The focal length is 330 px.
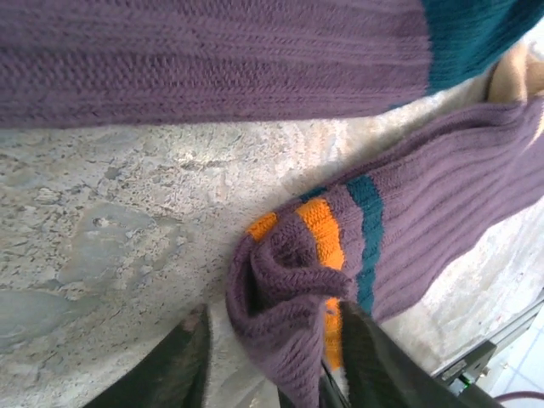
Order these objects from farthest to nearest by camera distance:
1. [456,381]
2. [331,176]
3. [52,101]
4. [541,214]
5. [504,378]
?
1. [504,378]
2. [456,381]
3. [541,214]
4. [331,176]
5. [52,101]

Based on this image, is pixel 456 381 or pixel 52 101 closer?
pixel 52 101

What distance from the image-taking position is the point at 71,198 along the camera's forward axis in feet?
0.224

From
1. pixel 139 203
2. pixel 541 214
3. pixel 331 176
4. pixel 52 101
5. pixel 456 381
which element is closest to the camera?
pixel 52 101

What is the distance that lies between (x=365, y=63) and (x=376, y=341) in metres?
0.063

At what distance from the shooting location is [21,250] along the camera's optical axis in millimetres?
67

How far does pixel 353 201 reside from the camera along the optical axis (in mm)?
105

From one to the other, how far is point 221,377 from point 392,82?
0.113 metres

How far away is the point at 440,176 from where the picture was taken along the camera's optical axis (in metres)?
0.137

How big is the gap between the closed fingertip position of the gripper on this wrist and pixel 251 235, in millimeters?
25

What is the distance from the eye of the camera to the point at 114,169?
0.232ft

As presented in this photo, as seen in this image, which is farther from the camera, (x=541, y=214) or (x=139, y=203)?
(x=541, y=214)

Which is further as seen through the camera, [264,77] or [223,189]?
[223,189]

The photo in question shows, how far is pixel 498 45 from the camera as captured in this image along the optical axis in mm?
82

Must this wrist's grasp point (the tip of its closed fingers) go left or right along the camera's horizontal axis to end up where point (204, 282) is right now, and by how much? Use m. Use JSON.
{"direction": "left", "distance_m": 0.021}

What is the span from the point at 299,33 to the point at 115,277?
0.229 feet

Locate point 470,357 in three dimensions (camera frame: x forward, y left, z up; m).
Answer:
(0.355, -0.215, -0.163)

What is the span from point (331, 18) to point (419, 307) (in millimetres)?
192

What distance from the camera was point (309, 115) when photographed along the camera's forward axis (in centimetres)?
7.9

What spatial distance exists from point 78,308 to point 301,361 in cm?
6.0

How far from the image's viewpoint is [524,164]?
0.628ft

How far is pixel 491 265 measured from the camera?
266 millimetres

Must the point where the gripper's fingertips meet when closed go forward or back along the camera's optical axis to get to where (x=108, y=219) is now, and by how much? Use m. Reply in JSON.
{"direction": "back", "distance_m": 0.021}

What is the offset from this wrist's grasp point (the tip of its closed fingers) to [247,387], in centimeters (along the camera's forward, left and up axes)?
(4.0, 1.1, -4.1)

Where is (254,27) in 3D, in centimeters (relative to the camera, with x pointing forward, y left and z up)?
(6.2, 0.3, 3.3)

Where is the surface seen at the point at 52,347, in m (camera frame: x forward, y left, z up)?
(0.079, 0.053, -0.034)

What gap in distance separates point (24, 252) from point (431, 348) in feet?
0.949
